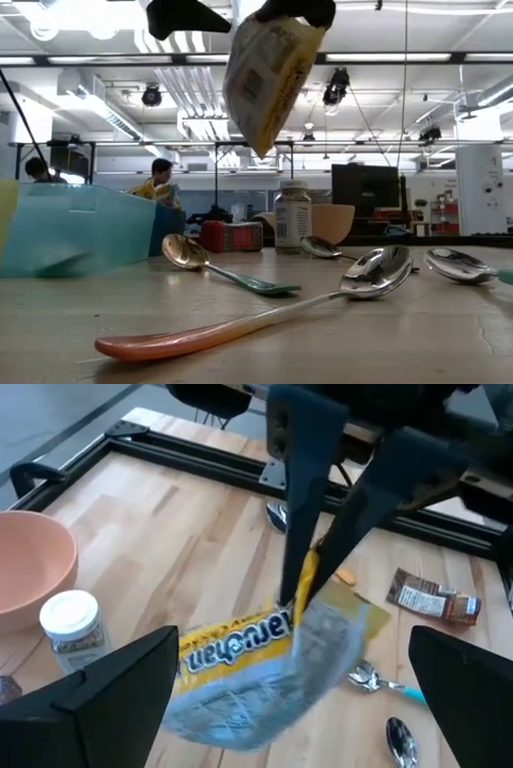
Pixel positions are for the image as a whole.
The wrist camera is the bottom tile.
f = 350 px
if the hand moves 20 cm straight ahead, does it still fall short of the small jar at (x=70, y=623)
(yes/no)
No.
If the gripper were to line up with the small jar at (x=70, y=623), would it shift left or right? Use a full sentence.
Relative to the gripper, the small jar at (x=70, y=623) is on the left.
